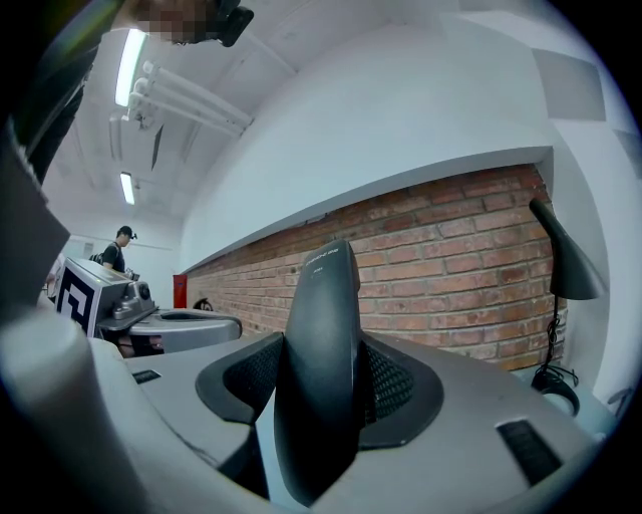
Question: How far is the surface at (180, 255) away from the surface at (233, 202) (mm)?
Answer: 3505 mm

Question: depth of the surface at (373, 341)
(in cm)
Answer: 8.1 cm

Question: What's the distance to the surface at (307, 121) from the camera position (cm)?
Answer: 67.3 cm

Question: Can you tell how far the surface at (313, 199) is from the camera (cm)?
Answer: 57.1 cm

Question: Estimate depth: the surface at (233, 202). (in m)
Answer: 1.077 m

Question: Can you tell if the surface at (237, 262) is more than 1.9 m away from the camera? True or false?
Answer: false

